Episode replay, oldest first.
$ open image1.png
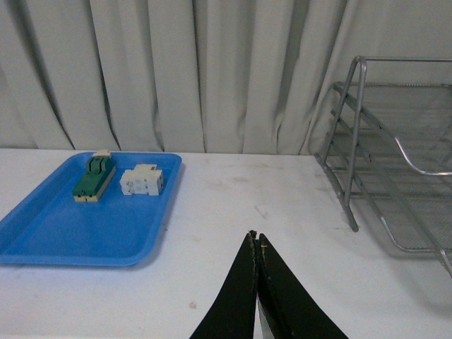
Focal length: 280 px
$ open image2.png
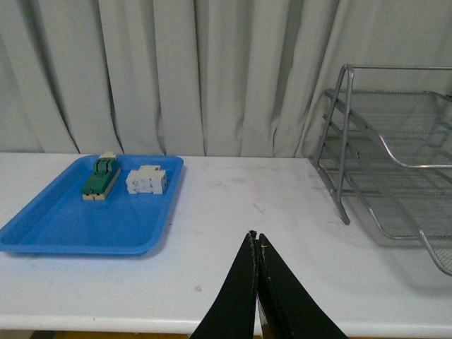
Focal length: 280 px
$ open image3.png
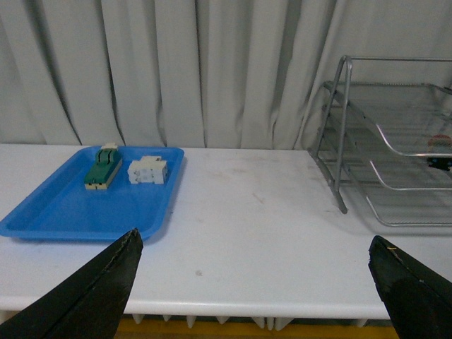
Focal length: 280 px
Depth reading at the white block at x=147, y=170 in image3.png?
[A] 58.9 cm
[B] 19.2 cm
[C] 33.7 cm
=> [A]
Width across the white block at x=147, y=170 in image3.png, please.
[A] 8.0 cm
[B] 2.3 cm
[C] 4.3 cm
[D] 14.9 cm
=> [A]
